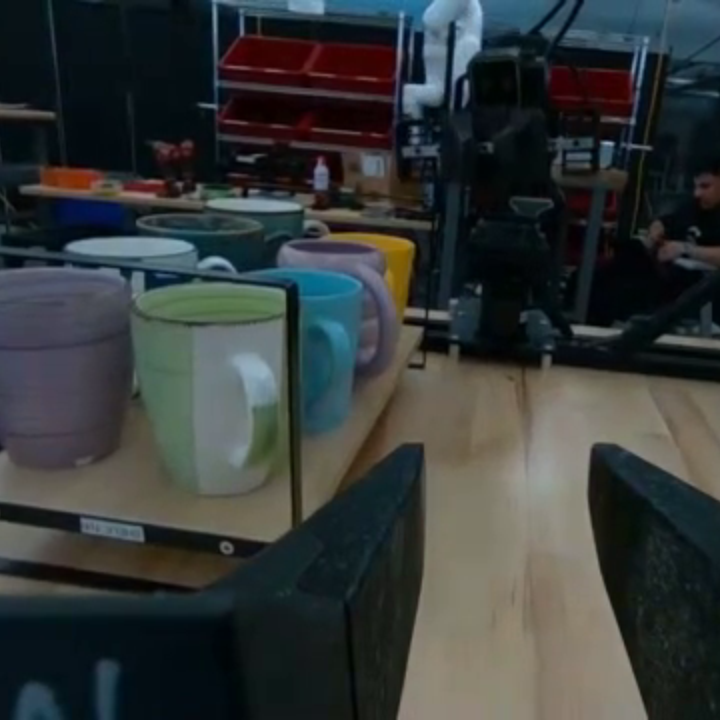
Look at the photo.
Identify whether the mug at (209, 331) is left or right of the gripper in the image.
left

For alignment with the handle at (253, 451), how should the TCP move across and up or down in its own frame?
You'd move 11.7 cm left and 9.9 cm down.

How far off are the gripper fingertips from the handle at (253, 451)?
25.3 cm, roughly.

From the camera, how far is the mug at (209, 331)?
I'd say 30.8 cm.

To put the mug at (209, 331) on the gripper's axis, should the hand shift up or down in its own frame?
It's down.

